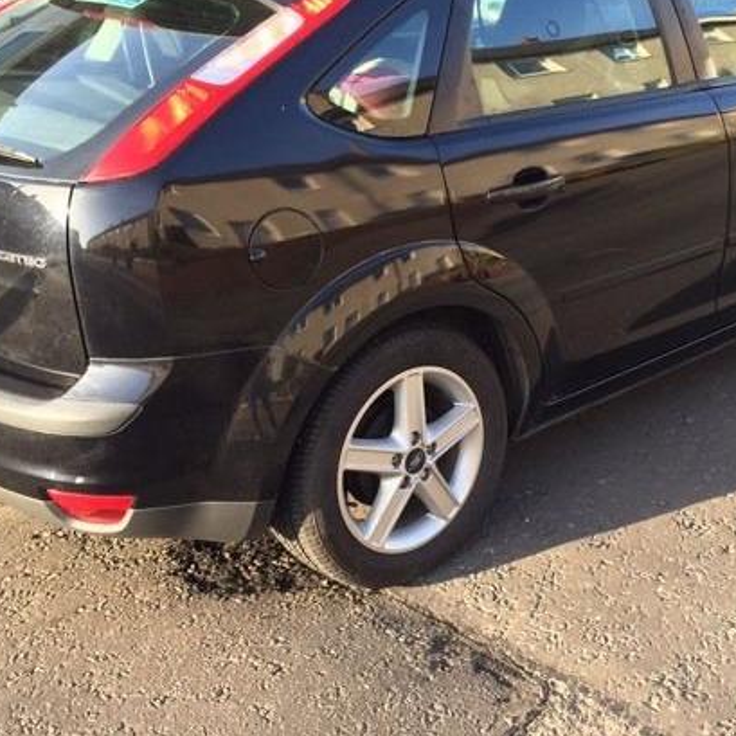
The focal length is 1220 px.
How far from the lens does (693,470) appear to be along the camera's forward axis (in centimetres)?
369

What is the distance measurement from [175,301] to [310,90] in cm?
59

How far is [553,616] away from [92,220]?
4.82 ft

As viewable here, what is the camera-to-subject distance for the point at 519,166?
10.2 ft

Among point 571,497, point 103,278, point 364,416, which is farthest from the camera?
point 571,497

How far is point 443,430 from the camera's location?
3.13 m

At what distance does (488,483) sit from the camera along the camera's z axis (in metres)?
3.28

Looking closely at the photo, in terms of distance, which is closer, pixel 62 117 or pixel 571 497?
pixel 62 117

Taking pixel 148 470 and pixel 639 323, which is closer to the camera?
pixel 148 470

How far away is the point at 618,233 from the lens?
3.35 metres

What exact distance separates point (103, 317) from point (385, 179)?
0.73 meters

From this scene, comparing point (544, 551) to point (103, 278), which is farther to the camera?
point (544, 551)

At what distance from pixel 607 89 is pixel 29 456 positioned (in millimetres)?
1817

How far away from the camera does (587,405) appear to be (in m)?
3.52

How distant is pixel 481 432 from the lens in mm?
3216

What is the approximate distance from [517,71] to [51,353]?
1394 millimetres

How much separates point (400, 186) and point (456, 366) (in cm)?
50

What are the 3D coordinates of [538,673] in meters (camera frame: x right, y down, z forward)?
(0.40, 0.71, 2.85)

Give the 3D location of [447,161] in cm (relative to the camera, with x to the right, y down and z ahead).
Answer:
(19, -51, 296)

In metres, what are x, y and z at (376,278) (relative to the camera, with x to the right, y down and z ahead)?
(0.02, -0.21, 2.83)

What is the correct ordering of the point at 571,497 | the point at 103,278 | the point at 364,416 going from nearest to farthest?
the point at 103,278 → the point at 364,416 → the point at 571,497

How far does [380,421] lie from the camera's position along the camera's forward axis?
3080 millimetres

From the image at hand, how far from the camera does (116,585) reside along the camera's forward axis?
3.24m
